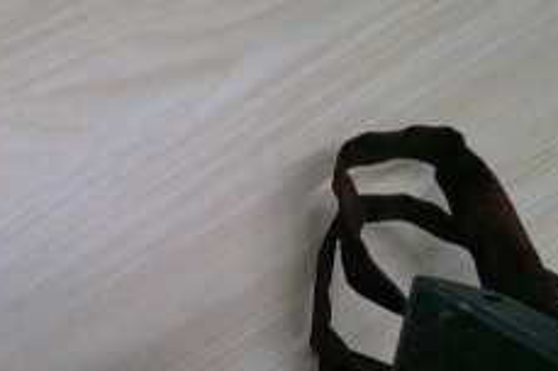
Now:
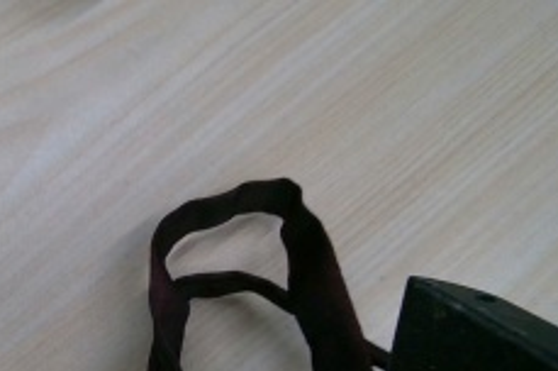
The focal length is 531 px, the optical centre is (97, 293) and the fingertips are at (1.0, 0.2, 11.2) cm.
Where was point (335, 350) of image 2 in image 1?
[501, 257]
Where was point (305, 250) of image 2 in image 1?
[464, 186]
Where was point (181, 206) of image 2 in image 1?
[360, 135]
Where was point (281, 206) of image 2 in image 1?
[437, 153]
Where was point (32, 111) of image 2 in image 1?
[221, 51]
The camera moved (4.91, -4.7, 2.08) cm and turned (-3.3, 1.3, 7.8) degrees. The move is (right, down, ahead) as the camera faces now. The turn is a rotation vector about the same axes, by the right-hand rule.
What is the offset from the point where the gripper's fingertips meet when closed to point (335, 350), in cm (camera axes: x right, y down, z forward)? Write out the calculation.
Match in image 1: (501, 257)
Lens distortion: small
Without the rotation = (501, 257) rotated by (3.3, -1.3, -7.8) degrees = (475, 174)
Parallax in y = 174 - 350 = -176 px
Pixels from centre = 174 - 293 = -119 px
Depth = (focal length * move down - pixels from centre * move ahead) / parallax = (531 * (-4.7) - (-119) * 2.08) / (-176) = (-2495.7 - (-247.52)) / (-176) = -2248.18 / (-176) = 12.8 cm
Right of the camera = (x - centre x) * depth / focal length = (335 - 97) * 12.8 / 531 = 5.7 cm
Down from the camera = (y - centre y) * depth / focal length = (350 - 293) * 12.8 / 531 = 1.4 cm
Offset = (right, down, depth) - fingertips = (5.7, 1.4, 12.8) - (1.0, 0.2, 11.2) = (4.7, 1.2, 1.6) cm
Would the fingertips close on that exact spot? maybe
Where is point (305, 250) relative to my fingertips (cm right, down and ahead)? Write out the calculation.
Match in image 1: (464, 186)
Lens distortion: small
Without the rotation = (464, 186) rotated by (3.3, -1.3, -7.8) degrees = (432, 107)
Parallax in y = 107 - 250 = -143 px
Pixels from centre = 107 - 293 = -186 px
Depth = (focal length * move down - pixels from centre * move ahead) / parallax = (531 * (-4.7) - (-186) * 2.08) / (-143) = (-2495.7 - (-386.88)) / (-143) = -2108.82 / (-143) = 14.7 cm
Right of the camera = (x - centre x) * depth / focal length = (305 - 97) * 14.7 / 531 = 5.8 cm
Down from the camera = (y - centre y) * depth / focal length = (250 - 293) * 14.7 / 531 = -1.2 cm
Offset = (right, down, depth) - fingertips = (5.8, -1.2, 14.7) - (1.0, 0.2, 11.2) = (4.8, -1.4, 3.5) cm
Would the fingertips close on that exact spot? no
